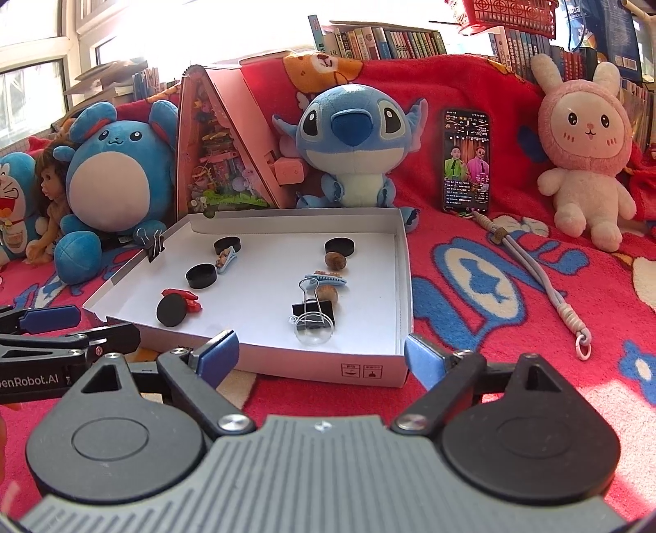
**Question:** Can you tell if pixel [502, 262] is closer to the camera than pixel [434, 101]?
**Answer:** yes

**Question:** Quick one: pixel [414, 142] nearer the lens than pixel [398, 192]?
**Answer:** yes

**Question:** distance from pixel [268, 36] to pixel [414, 142]?
**Answer:** I'd say 44.8 centimeters.

**Question:** Please determine how far apart pixel [398, 192] and pixel [453, 113] are.
**Answer:** About 15.5 centimeters apart.

**Question:** Compute the depth of pixel [528, 124] in camera coordinates.
**Answer:** Approximately 38.5 centimeters.

**Question:** Depth estimate for pixel [453, 113], please.
**Answer:** Pixel [453, 113] sits about 39.7 centimeters away.

**Question:** What's the depth of pixel [268, 36] in this frame?
**Answer:** The depth is 54.3 centimeters.

